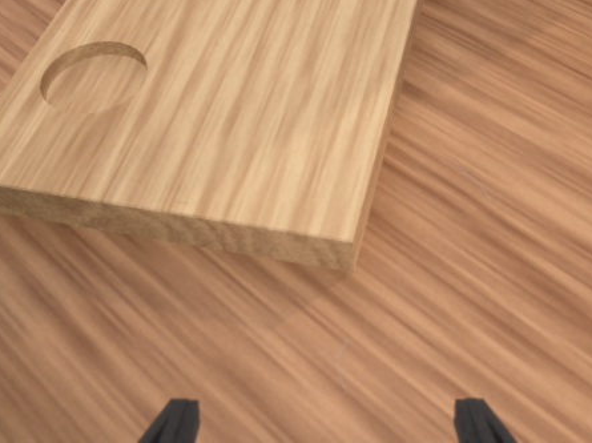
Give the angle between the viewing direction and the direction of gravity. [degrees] About 38 degrees
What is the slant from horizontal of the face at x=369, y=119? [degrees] About 0 degrees
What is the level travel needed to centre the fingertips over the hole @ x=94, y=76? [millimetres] About 156 mm
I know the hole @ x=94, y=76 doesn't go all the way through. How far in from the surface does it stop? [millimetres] About 6 mm
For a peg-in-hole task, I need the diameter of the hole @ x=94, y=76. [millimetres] About 34 mm
